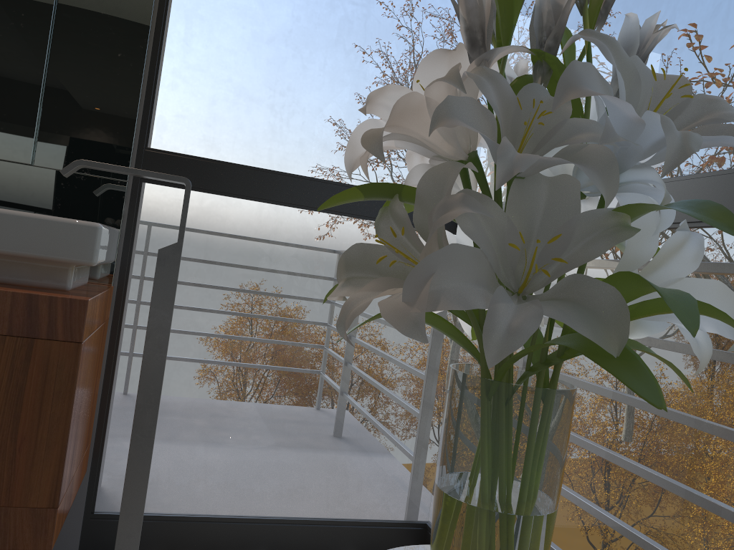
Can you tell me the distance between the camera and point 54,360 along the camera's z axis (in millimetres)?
1196

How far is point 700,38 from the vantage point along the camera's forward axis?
8.31 m

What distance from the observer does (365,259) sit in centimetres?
69

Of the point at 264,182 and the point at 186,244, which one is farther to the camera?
the point at 186,244

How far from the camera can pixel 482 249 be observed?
597 mm

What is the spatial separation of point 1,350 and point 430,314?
87cm

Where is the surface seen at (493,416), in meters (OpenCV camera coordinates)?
(0.13, 0.15, 0.65)

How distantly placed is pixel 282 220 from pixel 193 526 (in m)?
2.69

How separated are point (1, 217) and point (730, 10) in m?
3.21

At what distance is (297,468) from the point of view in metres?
6.55

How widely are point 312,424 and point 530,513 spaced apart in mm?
7125

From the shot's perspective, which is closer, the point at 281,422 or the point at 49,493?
the point at 49,493

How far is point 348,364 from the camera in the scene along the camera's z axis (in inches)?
292

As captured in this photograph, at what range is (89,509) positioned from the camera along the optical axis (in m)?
1.67

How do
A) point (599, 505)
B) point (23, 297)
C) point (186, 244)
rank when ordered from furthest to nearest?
point (599, 505) → point (186, 244) → point (23, 297)

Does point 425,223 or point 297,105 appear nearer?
point 425,223

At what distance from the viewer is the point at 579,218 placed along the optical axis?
23.3 inches

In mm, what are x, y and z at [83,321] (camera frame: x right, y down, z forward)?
(-539, 100, 1208)

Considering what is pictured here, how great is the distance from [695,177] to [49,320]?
1194mm

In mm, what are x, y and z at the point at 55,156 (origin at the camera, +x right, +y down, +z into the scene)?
(-787, -284, 1607)

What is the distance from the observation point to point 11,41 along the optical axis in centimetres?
156

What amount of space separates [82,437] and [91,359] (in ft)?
0.61

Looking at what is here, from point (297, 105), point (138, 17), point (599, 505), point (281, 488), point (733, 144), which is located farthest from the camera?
point (599, 505)
